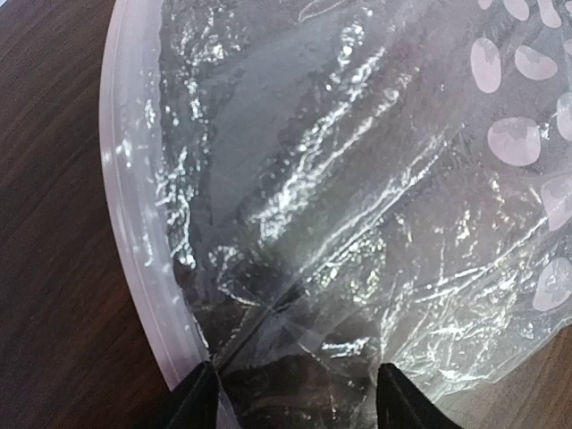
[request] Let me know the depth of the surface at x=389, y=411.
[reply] That's 0.078 m.
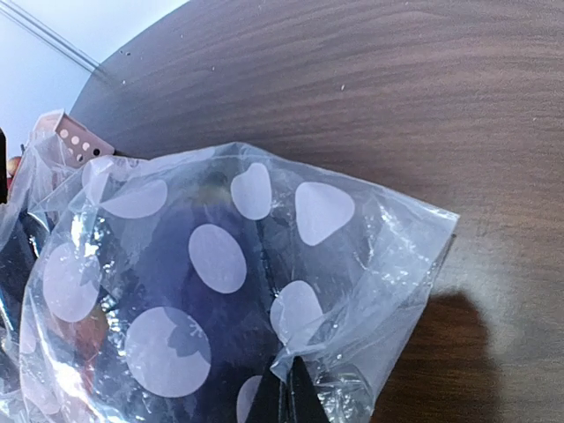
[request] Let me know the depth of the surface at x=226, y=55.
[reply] That's 0.256 m.
